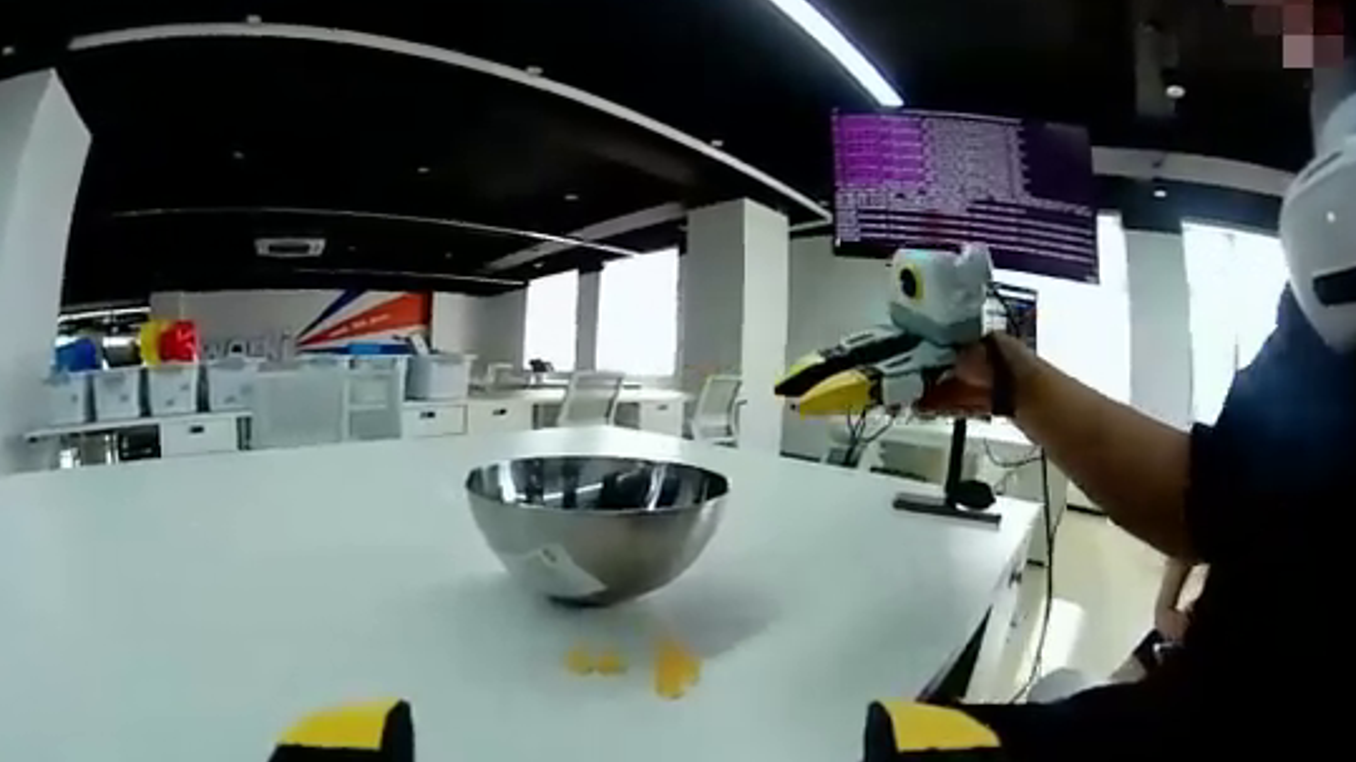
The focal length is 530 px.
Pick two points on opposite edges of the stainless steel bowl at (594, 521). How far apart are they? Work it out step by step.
Actual size ≈ 15.3 cm
Opposite edges: (481, 529), (713, 529)
Apparent size = 713 - 481 = 232 px
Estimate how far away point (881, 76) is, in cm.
202.8
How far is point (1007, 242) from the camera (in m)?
0.846
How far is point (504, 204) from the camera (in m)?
4.868
